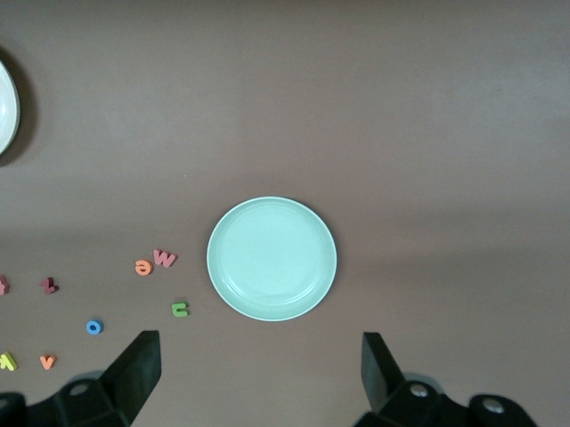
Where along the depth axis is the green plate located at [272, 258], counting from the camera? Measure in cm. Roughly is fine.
55 cm

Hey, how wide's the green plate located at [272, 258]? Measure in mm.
200 mm

